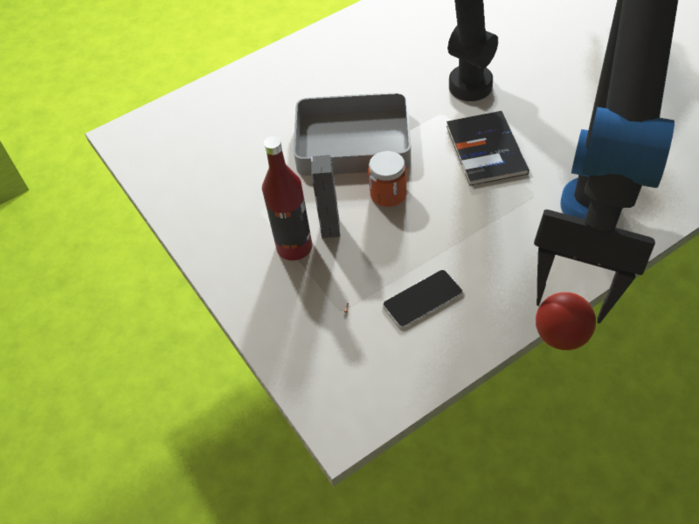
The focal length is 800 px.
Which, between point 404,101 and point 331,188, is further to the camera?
point 404,101

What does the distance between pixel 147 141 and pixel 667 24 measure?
49.07 inches

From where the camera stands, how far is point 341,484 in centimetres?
216.0

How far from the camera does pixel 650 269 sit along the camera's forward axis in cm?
250.6

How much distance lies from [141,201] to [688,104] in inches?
49.63

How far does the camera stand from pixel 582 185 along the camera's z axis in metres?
1.586

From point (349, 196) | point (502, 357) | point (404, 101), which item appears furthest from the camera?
point (404, 101)

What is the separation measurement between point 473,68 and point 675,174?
50.2 centimetres

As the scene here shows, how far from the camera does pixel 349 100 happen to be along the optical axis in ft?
6.084

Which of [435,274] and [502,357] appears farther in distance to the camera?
[435,274]

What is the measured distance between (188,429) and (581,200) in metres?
1.305

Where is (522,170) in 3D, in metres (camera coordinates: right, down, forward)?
(0.372, -0.197, 1.717)

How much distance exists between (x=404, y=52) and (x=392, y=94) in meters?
0.222

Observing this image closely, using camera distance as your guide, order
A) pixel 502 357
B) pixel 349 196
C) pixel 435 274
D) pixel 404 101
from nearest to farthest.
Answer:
pixel 502 357 < pixel 435 274 < pixel 349 196 < pixel 404 101

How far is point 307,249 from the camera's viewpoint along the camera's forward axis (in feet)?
5.343

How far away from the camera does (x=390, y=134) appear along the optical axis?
72.12 inches

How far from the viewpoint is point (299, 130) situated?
72.74 inches

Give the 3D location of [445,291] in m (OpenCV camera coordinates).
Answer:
(0.186, 0.057, 1.552)

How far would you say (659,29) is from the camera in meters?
0.990

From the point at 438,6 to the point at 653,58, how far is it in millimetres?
1207

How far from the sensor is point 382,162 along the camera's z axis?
5.407 feet

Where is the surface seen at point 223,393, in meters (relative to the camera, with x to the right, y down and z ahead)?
(-0.373, 0.389, 2.355)
